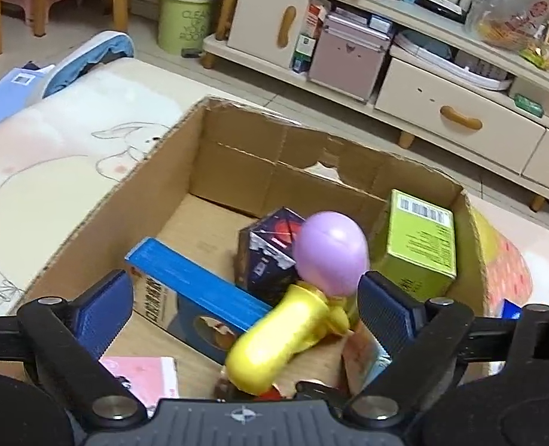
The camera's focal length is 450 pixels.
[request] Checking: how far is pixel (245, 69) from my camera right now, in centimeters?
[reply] 148.4
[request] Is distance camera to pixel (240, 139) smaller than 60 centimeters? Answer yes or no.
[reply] yes
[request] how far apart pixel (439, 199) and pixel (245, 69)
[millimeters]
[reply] 1289
